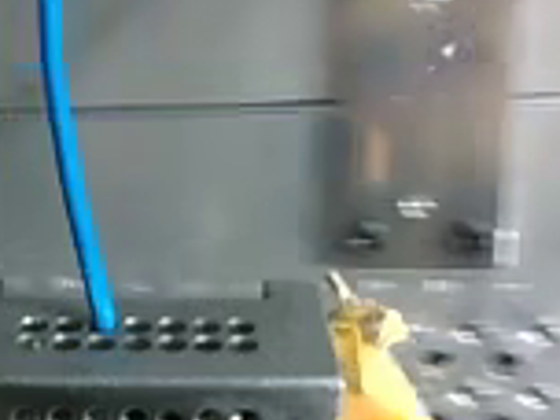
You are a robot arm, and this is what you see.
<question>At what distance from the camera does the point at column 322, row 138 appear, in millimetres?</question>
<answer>It's roughly 350mm from the lens.</answer>
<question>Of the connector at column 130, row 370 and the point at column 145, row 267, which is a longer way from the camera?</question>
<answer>Probably the point at column 145, row 267.</answer>
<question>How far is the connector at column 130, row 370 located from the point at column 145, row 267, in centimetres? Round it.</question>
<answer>roughly 25cm</answer>
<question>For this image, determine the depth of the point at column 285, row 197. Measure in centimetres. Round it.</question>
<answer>Roughly 35cm.</answer>
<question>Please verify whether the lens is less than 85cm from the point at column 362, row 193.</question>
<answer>yes</answer>
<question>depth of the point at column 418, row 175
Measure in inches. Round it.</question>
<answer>Somewhere near 14in.</answer>
